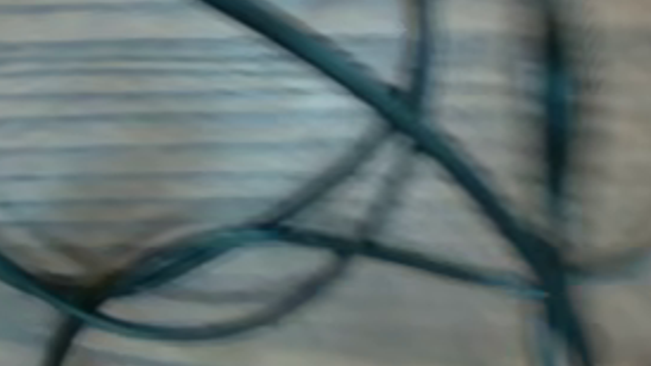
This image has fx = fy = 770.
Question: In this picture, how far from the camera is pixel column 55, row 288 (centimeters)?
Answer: 21.9 cm

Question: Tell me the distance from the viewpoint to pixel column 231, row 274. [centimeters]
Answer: 23.0 cm

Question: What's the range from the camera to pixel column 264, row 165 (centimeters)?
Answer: 23.2 cm

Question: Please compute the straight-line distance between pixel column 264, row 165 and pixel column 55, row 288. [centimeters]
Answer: 7.1 cm

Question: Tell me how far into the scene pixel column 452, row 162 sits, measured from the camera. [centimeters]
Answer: 24.4 cm

